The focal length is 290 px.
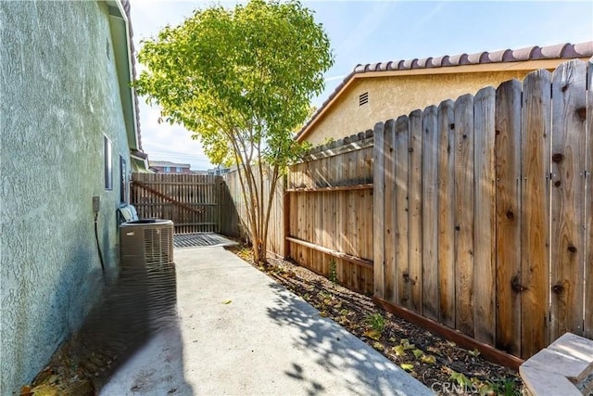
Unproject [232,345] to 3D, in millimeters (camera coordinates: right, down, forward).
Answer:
(-570, 1304, 2543)

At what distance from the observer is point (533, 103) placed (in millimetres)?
1974

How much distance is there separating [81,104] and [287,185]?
3.44 m

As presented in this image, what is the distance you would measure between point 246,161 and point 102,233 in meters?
2.57

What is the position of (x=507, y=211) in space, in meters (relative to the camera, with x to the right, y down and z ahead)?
(1.56, 0.10, 2.12)

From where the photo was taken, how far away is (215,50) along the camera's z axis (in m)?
4.30

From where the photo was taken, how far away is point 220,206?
405 inches

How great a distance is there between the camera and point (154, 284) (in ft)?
13.5

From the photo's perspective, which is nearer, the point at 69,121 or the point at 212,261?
the point at 69,121

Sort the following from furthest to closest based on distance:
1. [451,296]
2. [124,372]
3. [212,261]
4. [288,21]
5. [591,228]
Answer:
[212,261] → [288,21] → [451,296] → [124,372] → [591,228]

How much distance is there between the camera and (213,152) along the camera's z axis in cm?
647

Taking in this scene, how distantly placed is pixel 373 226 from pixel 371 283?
2.52 ft

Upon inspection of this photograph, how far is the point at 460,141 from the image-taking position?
245cm

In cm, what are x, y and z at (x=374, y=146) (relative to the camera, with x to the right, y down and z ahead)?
(93, -62, 343)

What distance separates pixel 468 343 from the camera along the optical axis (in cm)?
236

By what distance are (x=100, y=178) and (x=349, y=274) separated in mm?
3834

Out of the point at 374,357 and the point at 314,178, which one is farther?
the point at 314,178

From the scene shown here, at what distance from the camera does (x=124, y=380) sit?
202cm

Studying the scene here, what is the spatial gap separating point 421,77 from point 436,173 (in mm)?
4353

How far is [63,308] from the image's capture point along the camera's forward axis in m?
2.41

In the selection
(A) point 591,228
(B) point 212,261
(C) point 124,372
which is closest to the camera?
(A) point 591,228

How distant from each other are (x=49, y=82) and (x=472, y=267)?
145 inches
